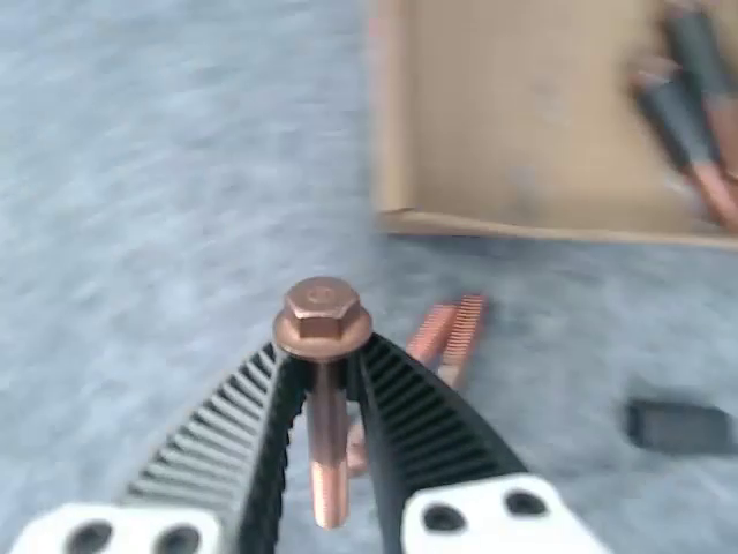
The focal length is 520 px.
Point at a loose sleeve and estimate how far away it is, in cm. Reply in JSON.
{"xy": [679, 426], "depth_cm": 18.9}
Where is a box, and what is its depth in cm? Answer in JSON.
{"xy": [509, 115], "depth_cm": 20.8}
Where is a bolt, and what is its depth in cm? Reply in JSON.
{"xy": [324, 322], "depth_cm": 10.8}
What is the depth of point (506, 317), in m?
0.195
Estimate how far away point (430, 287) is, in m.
0.200
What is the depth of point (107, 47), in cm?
21.4
